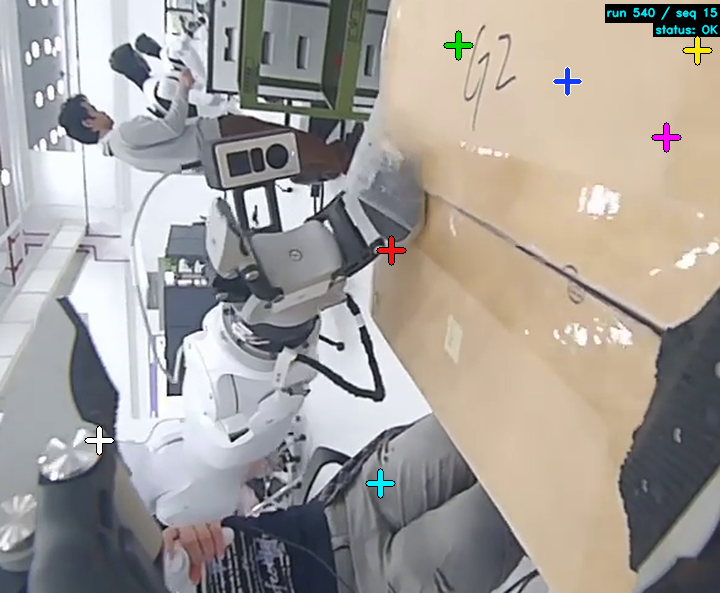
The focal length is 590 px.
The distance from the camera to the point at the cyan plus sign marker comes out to 45.2 in.
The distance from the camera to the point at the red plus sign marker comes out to 15.8 in.
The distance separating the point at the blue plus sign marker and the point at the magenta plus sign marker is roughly 2.1 in.
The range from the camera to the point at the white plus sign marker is 3.4 in.
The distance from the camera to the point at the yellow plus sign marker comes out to 5.5 in.
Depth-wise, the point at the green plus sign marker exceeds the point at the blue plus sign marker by 3.5 in.
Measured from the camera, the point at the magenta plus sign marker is 5.9 in away.
